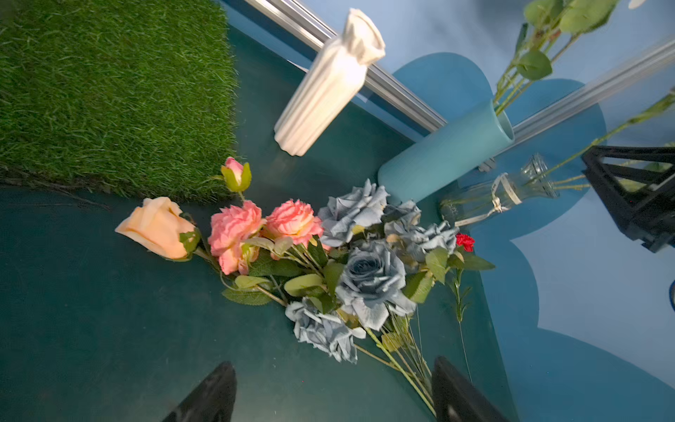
How far does the camera sit from the peach bud at pixel x=156, y=228? 19.7 cm.
Looking at this photo, what's the depth of the spot at x=384, y=162? 49.8 cm.
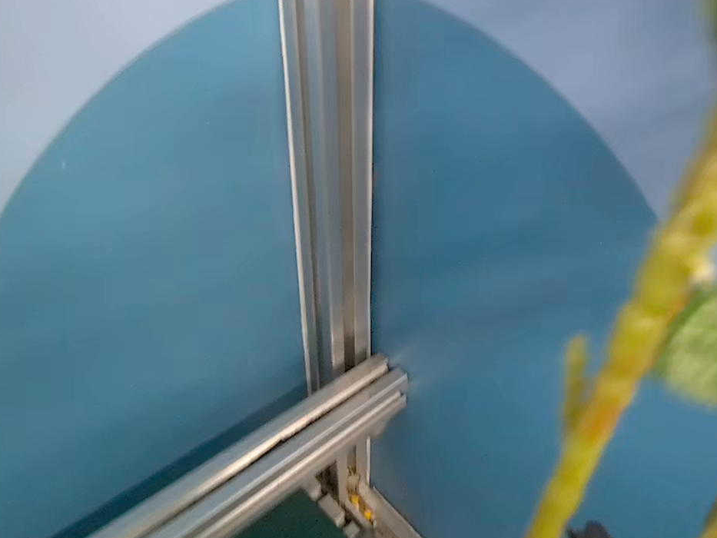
How far does the camera sit from the spot at x=1, y=29? 20.9 cm.
Looking at this photo, what's the depth of the spot at x=459, y=253? 26.5 cm.
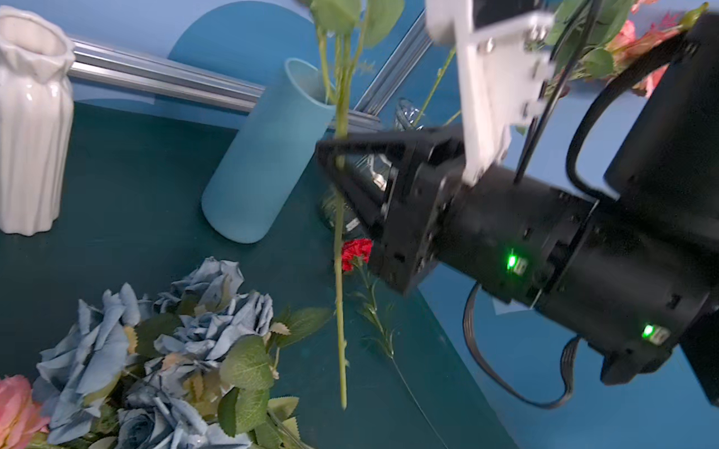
How far does the camera sit from the spot at x=138, y=82? 43.9 cm.
Looking at this photo, what's the depth of the spot at x=283, y=261? 51.9 cm.
